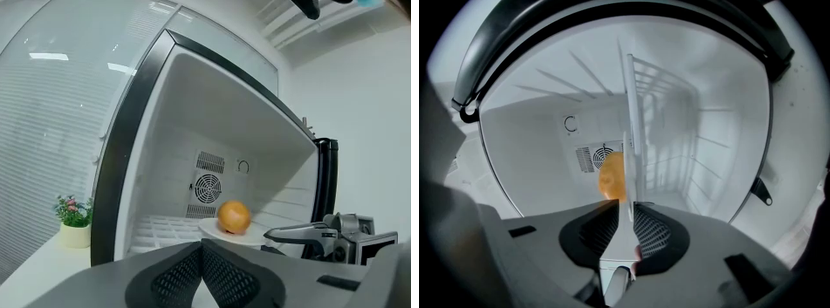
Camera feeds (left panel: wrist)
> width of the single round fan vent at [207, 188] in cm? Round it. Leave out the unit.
8
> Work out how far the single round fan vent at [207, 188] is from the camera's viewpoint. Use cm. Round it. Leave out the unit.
36
